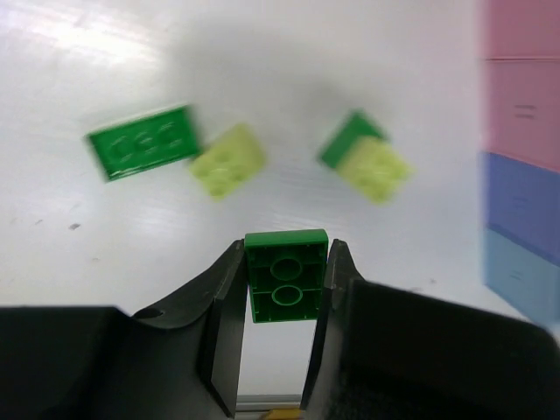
The breadth of the pale yellow-green studded plastic brick at (234,157) is about thirty-two millimetres.
Measured point to point, the pale yellow-green studded plastic brick at (234,157) and the dark green lego at (286,262) are one hundred four millimetres apart.
Of the pale yellow-green studded plastic brick at (234,157) and the dark green lego at (286,262), the more distant from the viewpoint is the pale yellow-green studded plastic brick.
